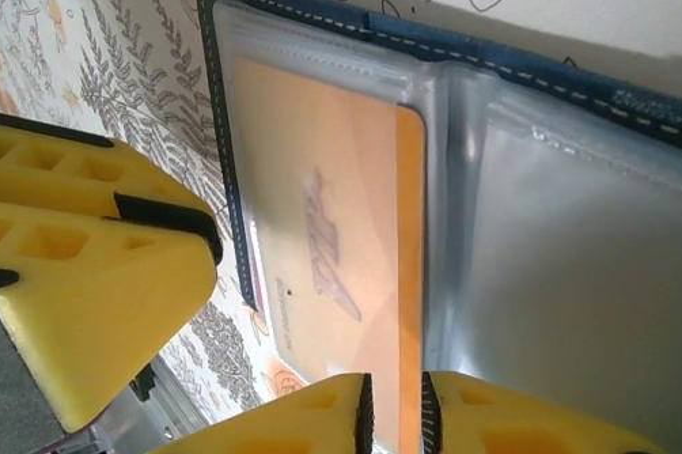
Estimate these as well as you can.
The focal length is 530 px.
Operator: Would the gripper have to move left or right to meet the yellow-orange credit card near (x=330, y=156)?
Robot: Looks like left.
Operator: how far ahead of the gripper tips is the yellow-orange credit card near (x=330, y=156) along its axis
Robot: It's 2.2 centimeters.
